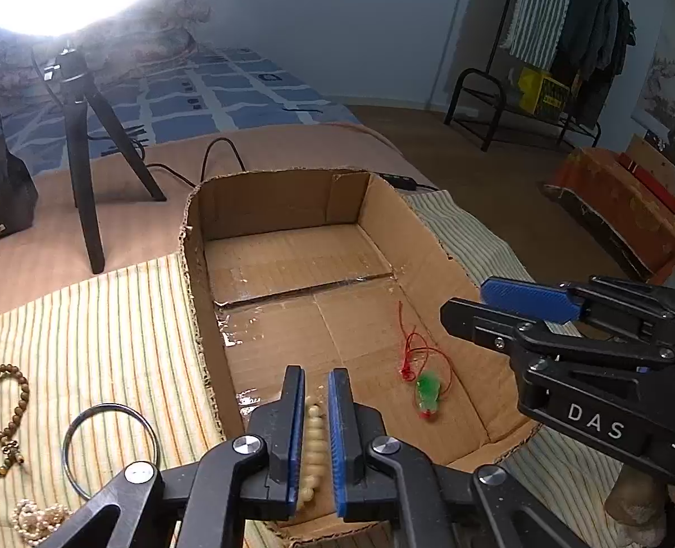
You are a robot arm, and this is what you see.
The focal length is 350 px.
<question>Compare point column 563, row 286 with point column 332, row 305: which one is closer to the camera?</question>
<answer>point column 563, row 286</answer>
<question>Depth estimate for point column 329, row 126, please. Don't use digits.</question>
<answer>five hundred sixty millimetres</answer>
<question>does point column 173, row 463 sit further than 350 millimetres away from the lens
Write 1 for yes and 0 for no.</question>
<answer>0</answer>
